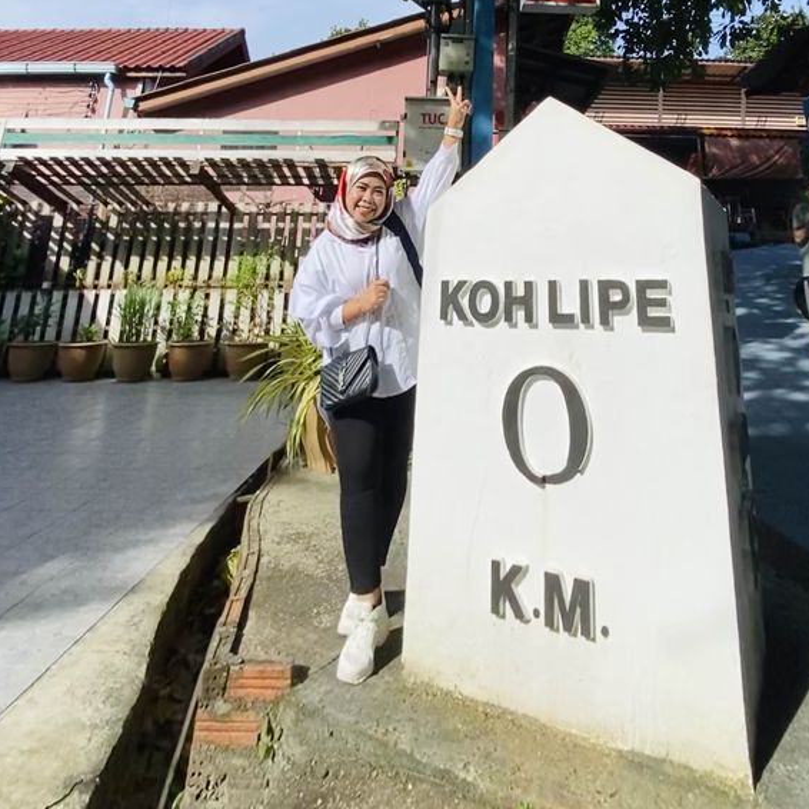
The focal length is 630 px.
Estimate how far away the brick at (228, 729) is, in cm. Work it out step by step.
Edge pixels: (193, 729), (261, 729)
True size ≈ 19.3 cm
Size in pixels = 261 − 193 = 68 px
Distance from the camera = focal length × true size ÷ size in pixels = 630 × 19.3 ÷ 68 = 178.8 cm
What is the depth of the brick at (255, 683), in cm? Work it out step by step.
Edge pixels: (226, 681), (292, 681)
True size ≈ 19.1 cm
Size in pixels = 292 − 226 = 66 px
Distance from the camera = focal length × true size ÷ size in pixels = 630 × 19.1 ÷ 66 = 182.3 cm
